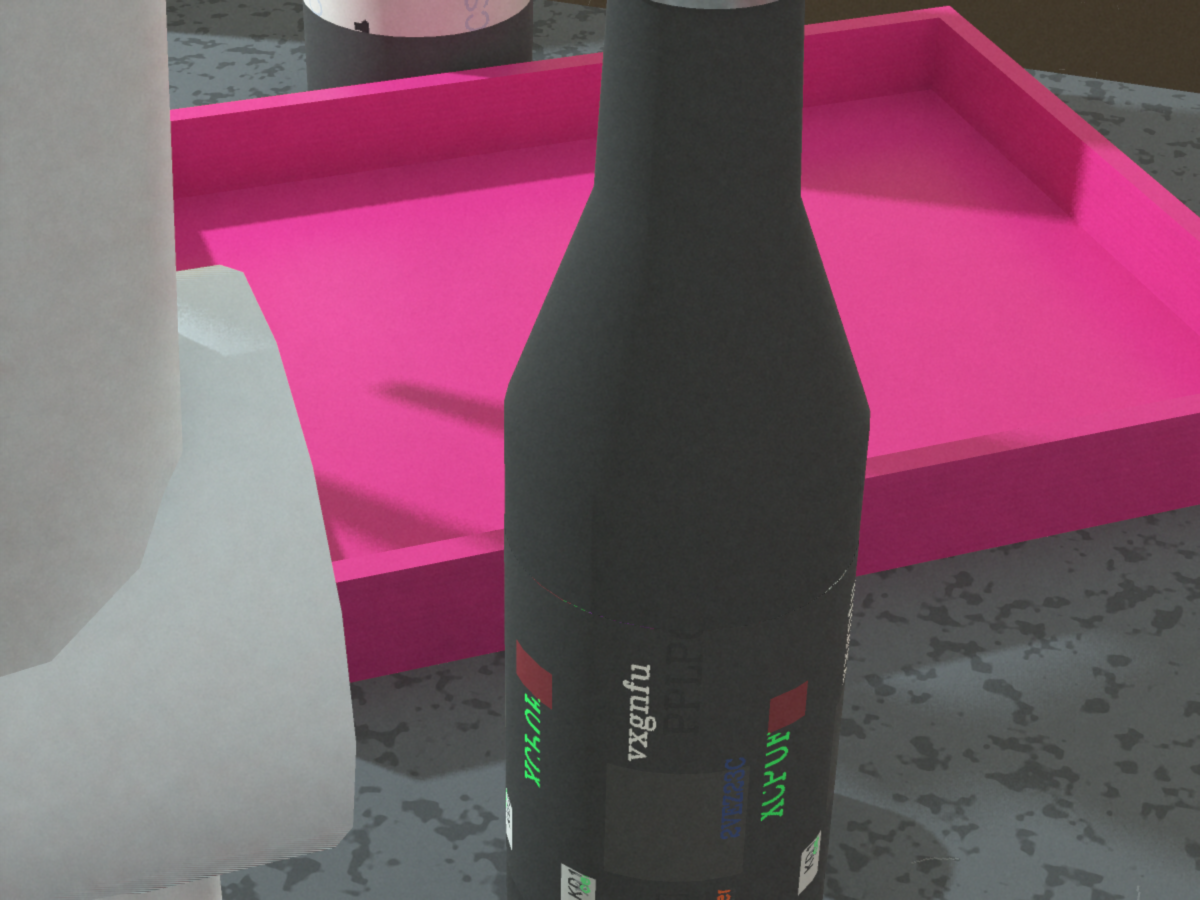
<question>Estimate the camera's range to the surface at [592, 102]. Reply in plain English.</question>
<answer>The photo places the surface at [592, 102] at a depth of 75.2 cm.</answer>
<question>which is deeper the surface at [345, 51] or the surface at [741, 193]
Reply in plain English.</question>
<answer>Checking the surface at [345, 51] against the surface at [741, 193], the farther from the camera turns out to be the surface at [345, 51].</answer>
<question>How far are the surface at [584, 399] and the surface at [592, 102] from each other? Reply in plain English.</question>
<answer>The surface at [584, 399] and the surface at [592, 102] sit about 40.9 cm from each other.</answer>
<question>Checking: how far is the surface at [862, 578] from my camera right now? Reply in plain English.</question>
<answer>In this image, the depth of the surface at [862, 578] is roughly 57.0 cm.</answer>
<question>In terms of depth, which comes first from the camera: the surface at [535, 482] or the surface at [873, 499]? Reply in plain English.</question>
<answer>Depth-wise, of the surface at [535, 482] and the surface at [873, 499], the nearer is the surface at [535, 482].</answer>
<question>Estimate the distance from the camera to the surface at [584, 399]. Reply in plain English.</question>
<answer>The photo places the surface at [584, 399] at a depth of 35.7 cm.</answer>
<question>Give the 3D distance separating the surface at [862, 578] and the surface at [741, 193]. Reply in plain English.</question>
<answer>The 3D distance between the surface at [862, 578] and the surface at [741, 193] comes to 24.3 cm.</answer>
